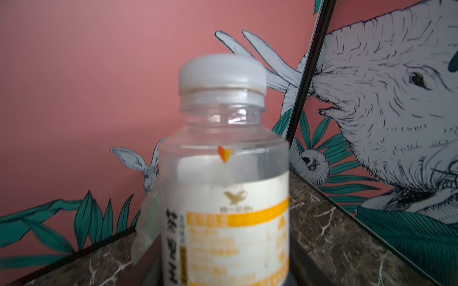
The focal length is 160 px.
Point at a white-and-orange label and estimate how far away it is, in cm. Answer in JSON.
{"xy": [240, 221], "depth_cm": 6.2}
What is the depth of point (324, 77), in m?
0.653
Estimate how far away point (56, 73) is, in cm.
31.8
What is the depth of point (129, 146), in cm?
45.4
